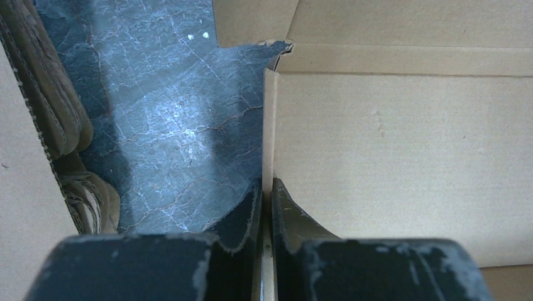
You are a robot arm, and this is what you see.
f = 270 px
Measured at the fingertips, my distance to the box at (x=398, y=108) is 8.4 cm.
